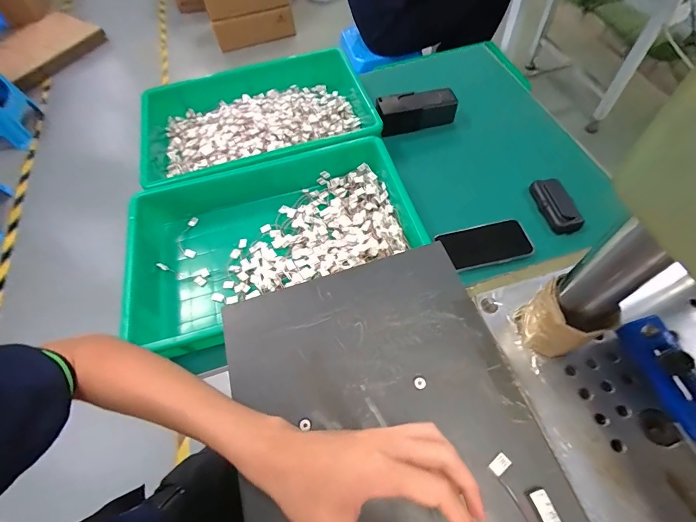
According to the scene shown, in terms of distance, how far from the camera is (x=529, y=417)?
1.195 ft

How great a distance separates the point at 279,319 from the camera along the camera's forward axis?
446 mm

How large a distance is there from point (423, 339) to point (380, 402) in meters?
0.086

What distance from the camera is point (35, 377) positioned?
0.969 ft

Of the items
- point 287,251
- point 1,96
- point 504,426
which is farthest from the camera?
point 1,96

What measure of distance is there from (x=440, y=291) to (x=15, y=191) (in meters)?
2.229

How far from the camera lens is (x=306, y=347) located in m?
0.426

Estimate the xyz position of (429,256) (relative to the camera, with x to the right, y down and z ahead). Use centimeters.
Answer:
(10.6, -0.6, 47.1)

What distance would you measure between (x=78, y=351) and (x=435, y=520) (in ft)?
1.253

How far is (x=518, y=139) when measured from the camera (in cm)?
73.5

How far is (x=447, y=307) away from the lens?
1.427 feet

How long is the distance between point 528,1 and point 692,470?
1.344 m

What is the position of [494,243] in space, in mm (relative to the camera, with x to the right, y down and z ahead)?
(238, -29, 586)

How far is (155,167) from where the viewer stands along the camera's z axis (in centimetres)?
72.9

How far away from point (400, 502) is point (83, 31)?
2.617 m

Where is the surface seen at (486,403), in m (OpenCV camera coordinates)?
(0.143, 0.148, 0.373)

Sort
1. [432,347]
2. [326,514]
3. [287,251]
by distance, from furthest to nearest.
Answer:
[287,251], [432,347], [326,514]

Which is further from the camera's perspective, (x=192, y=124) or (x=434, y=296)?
(x=192, y=124)

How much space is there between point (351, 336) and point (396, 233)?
0.701 feet

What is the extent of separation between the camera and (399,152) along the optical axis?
29.87 inches

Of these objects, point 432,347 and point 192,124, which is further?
point 192,124

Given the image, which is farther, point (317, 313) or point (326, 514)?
point (317, 313)

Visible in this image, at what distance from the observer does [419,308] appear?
0.435 m
